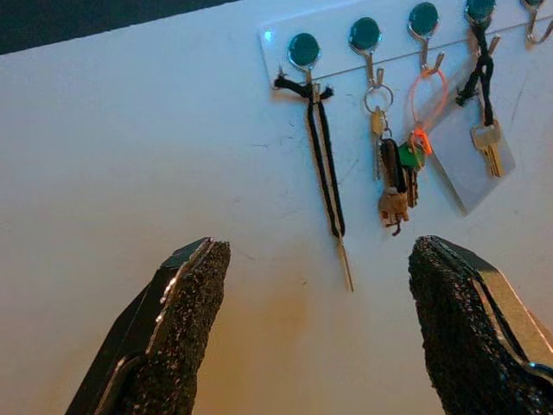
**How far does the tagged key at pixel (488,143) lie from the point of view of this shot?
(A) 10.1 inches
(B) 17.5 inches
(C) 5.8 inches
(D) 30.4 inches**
A

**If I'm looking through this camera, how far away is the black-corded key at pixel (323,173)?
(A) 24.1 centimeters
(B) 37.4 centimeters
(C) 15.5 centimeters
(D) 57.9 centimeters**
A

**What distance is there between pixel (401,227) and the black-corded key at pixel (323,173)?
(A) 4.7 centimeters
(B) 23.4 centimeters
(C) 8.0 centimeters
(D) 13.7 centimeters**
C

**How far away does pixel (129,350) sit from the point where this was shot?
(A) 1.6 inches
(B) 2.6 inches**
B

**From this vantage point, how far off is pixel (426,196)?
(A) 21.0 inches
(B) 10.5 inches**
B

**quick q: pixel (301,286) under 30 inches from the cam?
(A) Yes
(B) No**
A

